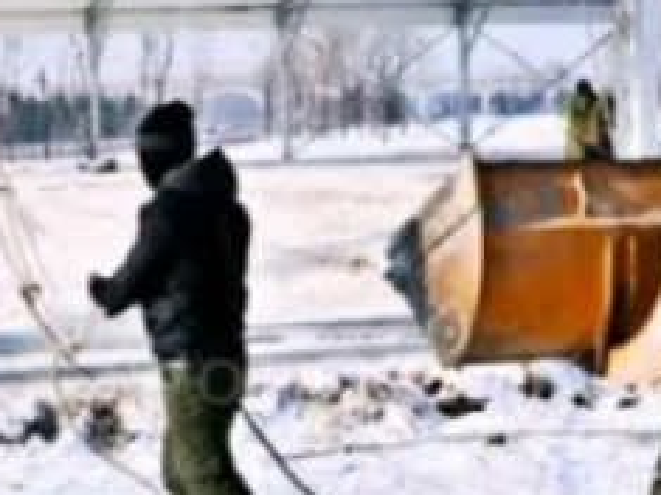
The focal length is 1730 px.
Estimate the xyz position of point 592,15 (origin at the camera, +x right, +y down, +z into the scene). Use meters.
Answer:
(3.52, -3.17, 24.13)

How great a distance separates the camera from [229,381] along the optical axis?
5366mm

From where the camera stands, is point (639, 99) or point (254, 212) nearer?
point (639, 99)

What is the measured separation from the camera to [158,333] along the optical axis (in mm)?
5353

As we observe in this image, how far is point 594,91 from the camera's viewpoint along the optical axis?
1783 cm

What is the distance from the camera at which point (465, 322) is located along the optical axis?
5158mm

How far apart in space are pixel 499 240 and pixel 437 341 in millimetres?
404

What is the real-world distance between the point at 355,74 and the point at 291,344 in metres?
40.6

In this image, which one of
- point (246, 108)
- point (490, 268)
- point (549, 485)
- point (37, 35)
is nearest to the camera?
point (490, 268)

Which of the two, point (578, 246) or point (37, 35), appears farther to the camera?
point (37, 35)

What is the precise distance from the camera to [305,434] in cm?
786

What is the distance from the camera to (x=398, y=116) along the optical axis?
4635cm

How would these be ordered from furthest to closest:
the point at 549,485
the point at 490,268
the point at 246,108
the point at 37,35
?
the point at 246,108, the point at 37,35, the point at 549,485, the point at 490,268

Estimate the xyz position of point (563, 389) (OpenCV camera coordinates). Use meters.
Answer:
(1.08, 0.66, 8.35)

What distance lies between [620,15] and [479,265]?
503cm

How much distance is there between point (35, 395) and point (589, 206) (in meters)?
3.48

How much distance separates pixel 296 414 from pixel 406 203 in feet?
36.3

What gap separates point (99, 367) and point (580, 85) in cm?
991

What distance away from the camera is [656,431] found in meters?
8.04

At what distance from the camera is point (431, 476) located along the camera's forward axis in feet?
23.9

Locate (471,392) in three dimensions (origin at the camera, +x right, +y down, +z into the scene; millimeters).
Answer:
(651, 680, 8310)

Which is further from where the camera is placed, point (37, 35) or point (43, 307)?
point (37, 35)

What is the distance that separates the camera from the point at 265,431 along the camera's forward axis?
25.7 ft
